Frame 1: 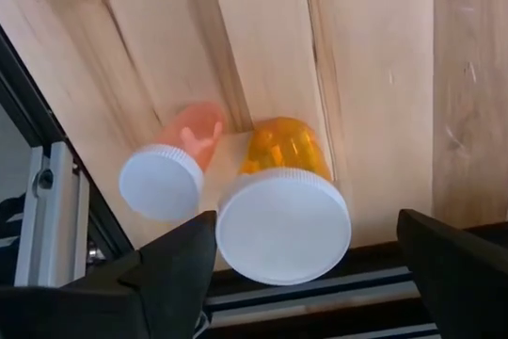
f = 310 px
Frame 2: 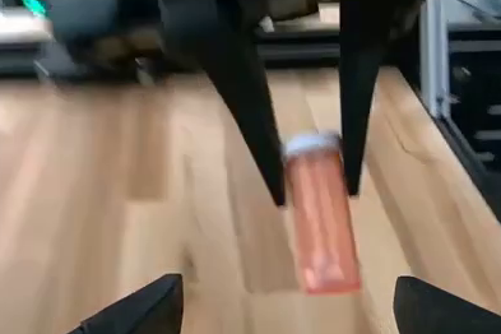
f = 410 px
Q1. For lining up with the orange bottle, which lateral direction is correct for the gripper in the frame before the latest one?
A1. left

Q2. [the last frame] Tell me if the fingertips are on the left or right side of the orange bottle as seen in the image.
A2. left

